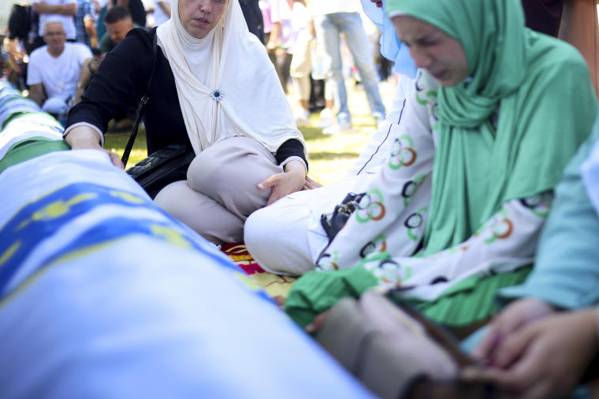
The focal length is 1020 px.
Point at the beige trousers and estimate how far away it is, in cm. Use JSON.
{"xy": [221, 188], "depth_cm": 367.6}
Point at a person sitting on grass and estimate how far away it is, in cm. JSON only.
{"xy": [459, 143], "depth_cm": 266.9}
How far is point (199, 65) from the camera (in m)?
3.956
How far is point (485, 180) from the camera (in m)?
2.644
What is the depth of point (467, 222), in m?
2.690
